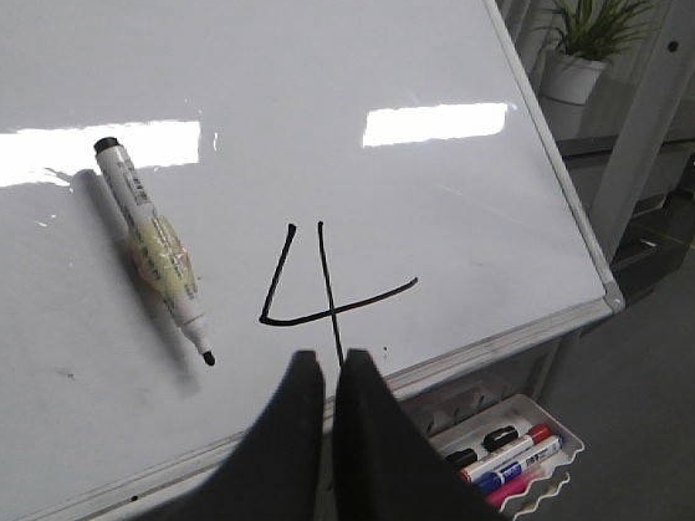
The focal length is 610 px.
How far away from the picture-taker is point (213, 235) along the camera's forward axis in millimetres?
374

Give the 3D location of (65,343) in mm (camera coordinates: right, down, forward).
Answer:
(-139, 41, 305)

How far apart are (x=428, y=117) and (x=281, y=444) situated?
48.6cm

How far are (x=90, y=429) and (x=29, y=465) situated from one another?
29mm

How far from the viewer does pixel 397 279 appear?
45.4 centimetres

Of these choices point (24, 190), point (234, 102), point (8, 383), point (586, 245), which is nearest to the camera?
point (8, 383)

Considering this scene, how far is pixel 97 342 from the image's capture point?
31.5cm

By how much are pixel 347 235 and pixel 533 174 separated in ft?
0.859

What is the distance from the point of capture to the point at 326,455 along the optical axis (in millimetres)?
104

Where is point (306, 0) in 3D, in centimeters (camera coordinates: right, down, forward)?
(-3.3, -21.0, 48.5)

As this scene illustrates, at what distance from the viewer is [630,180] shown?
60.1 cm

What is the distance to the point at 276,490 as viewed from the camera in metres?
0.071

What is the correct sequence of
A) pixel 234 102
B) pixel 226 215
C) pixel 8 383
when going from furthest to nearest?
pixel 234 102 → pixel 226 215 → pixel 8 383

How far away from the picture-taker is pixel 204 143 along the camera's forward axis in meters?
0.389

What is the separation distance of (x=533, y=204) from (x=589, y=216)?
0.093 m

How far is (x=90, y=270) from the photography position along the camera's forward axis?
323mm

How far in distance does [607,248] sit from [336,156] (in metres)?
0.336

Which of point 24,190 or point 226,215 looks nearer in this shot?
point 24,190

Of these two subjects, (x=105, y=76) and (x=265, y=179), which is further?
(x=265, y=179)

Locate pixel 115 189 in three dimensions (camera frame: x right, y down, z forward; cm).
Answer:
(-12.5, -3.8, 32.7)

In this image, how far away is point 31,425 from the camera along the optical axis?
11.30 inches

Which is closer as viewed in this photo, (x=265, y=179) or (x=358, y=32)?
(x=265, y=179)

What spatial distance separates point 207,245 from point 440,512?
31.7 cm
